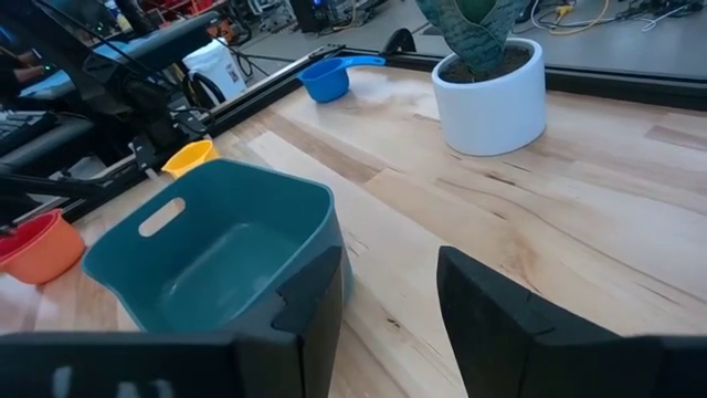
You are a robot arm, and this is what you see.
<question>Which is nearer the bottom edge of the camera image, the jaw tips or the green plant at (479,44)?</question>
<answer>the jaw tips</answer>
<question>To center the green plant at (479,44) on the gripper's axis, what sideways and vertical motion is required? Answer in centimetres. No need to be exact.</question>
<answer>right 9; up 7</answer>
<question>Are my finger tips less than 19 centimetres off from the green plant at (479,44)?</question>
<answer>no</answer>
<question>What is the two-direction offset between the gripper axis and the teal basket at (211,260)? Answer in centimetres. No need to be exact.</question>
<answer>left 16; down 13</answer>
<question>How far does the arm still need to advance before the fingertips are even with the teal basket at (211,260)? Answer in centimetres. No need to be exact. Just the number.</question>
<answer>22</answer>
